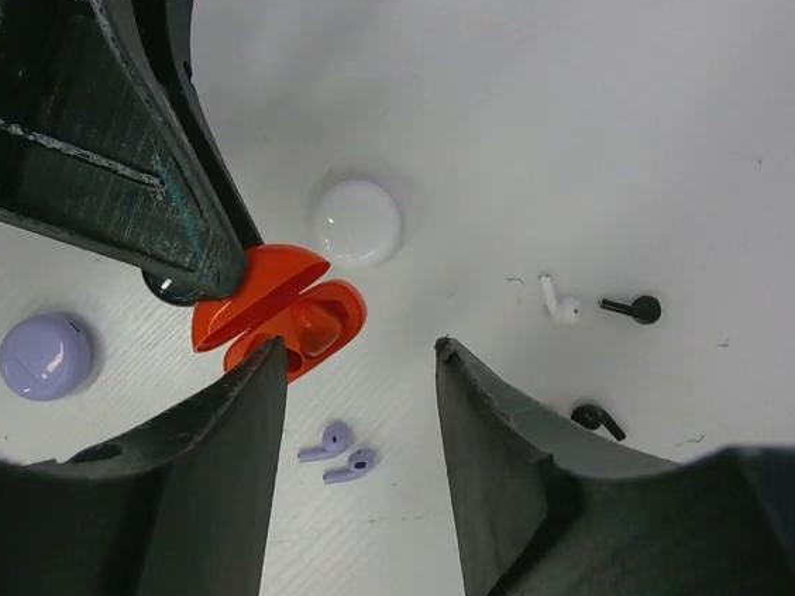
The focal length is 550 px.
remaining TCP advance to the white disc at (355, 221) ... 14 centimeters.
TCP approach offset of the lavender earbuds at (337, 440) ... 5 centimeters.
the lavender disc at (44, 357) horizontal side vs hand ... Left.
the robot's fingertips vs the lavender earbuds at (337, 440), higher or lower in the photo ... Higher.
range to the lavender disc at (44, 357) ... 31 centimeters.
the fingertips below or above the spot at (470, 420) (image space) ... Above.
